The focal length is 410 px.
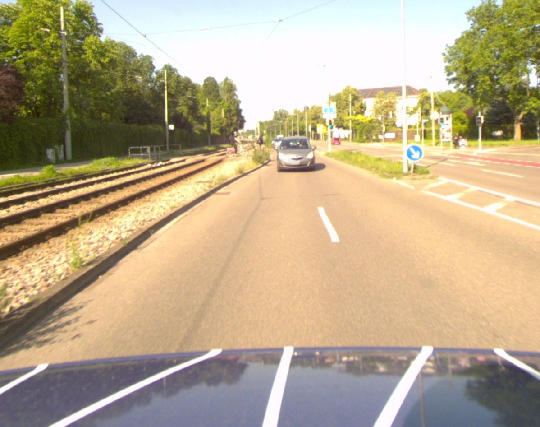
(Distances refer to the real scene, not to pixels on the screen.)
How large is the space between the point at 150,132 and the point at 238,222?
41006 millimetres

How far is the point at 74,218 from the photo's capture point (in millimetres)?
9811

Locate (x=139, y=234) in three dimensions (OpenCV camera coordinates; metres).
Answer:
(-2.26, 0.31, 7.51)

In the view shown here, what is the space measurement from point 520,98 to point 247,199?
54.2m

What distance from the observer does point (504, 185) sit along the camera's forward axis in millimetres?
12152

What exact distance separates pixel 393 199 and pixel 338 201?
1.39 meters

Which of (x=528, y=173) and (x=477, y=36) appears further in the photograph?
(x=477, y=36)

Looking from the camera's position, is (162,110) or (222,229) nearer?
(222,229)

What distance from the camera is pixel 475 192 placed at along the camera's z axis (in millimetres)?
10965

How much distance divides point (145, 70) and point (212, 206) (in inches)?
1825

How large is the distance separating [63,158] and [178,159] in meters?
7.95

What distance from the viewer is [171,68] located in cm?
5313

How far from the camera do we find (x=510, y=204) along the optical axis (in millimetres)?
9027

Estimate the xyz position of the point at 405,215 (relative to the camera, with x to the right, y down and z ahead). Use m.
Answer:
(2.71, 0.03, 8.17)

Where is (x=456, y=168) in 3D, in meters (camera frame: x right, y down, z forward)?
(8.54, -2.06, 18.20)

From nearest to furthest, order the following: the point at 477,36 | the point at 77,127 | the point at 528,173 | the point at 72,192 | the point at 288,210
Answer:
the point at 288,210, the point at 72,192, the point at 528,173, the point at 77,127, the point at 477,36

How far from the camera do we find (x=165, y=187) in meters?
14.4

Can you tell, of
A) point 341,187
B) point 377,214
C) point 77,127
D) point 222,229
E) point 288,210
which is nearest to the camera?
point 222,229

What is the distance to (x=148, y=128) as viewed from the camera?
149 ft

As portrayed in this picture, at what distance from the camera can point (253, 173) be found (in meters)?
19.0

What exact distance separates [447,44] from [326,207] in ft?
166

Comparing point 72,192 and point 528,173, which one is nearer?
point 72,192

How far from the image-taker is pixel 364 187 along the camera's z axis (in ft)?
41.9
